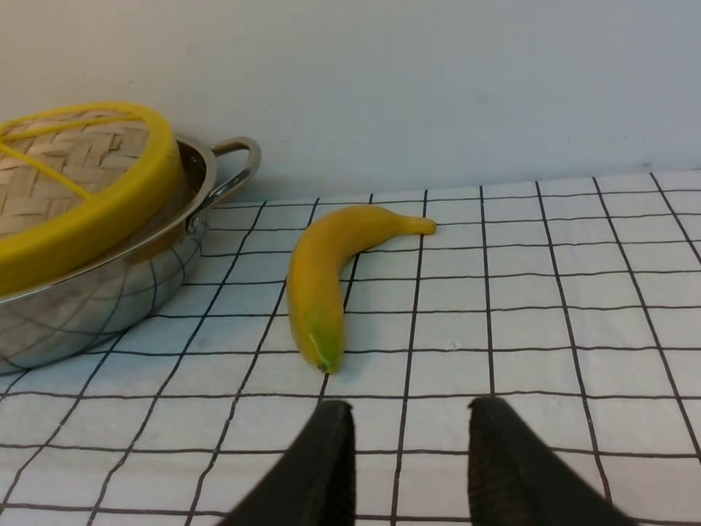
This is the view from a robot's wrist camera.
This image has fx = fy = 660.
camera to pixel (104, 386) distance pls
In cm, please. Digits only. 42.0
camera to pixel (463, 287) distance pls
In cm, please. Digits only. 45.5
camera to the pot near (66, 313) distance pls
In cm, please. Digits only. 41.5
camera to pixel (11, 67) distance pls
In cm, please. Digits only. 56.9
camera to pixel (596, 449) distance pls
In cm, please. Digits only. 32.2
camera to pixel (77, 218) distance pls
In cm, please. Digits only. 40.7
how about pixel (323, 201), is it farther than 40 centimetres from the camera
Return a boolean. True
